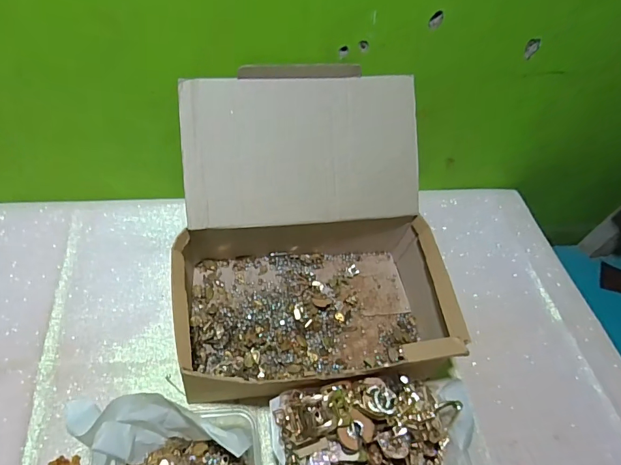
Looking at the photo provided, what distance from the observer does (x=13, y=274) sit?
1.785 feet

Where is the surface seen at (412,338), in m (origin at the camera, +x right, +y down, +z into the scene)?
(0.138, 0.146, 0.582)

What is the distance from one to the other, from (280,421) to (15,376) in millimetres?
332

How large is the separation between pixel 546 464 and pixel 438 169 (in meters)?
0.43

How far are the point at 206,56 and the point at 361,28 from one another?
20.1 centimetres

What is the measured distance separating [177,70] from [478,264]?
0.54 m

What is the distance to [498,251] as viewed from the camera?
0.70 metres

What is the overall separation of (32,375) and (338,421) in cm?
37.1

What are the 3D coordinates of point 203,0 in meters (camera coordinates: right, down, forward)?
(-0.133, -0.287, 0.499)

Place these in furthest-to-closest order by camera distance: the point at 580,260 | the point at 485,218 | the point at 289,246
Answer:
the point at 580,260 → the point at 485,218 → the point at 289,246

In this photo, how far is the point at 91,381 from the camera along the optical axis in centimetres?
48.3

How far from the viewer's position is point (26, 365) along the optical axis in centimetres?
48.0

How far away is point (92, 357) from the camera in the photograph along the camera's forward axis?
1.641ft

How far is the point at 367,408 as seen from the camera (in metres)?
0.43

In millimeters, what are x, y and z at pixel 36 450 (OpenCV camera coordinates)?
(-302, 241, 429)

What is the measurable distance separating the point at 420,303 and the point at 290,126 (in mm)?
300

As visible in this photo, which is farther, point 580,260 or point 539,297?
point 580,260

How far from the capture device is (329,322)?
575 mm

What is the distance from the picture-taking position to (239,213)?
1.742ft

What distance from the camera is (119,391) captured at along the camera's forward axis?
1.584 feet

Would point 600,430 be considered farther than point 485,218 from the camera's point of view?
No

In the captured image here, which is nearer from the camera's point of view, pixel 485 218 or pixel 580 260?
pixel 485 218

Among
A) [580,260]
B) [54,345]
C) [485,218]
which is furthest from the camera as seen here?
[580,260]
